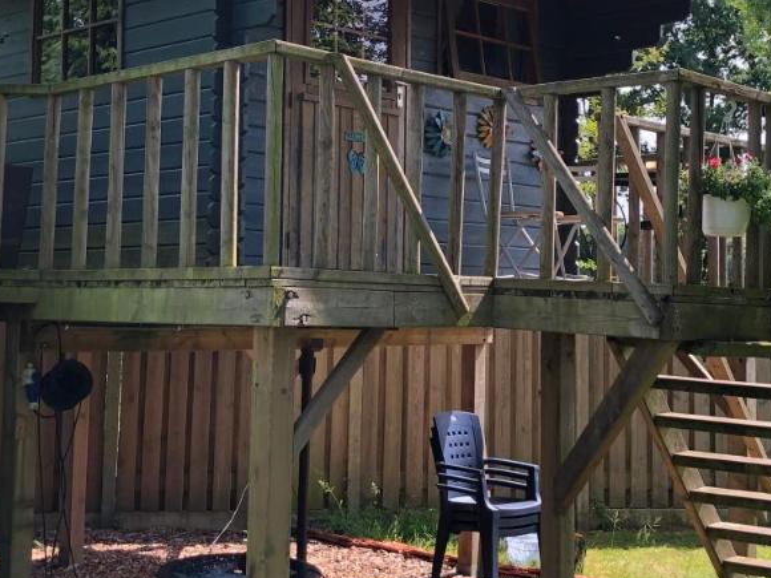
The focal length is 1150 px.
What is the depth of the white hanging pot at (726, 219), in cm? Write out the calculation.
Endpoints: (701, 217), (750, 217)
Physical span ≈ 22.4 cm
Span in the image = 750 - 701 = 49 px
Depth = focal length · physical span / span in the image = 1150 · 22.4 / 49 = 525.7 cm
